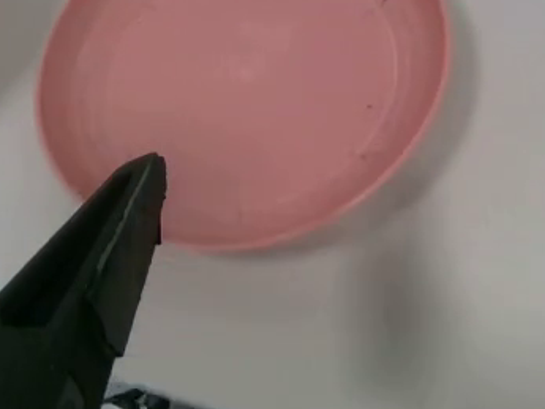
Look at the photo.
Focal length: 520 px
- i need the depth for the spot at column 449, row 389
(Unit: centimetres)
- Approx. 19.6 centimetres.
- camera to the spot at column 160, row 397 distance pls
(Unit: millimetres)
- Approx. 217 millimetres.
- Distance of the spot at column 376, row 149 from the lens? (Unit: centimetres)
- Approx. 23.9 centimetres.
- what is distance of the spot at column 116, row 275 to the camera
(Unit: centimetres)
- Approx. 9.9 centimetres.
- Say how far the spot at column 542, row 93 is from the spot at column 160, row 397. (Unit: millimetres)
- Approx. 222 millimetres.
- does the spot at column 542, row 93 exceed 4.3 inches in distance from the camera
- Yes.
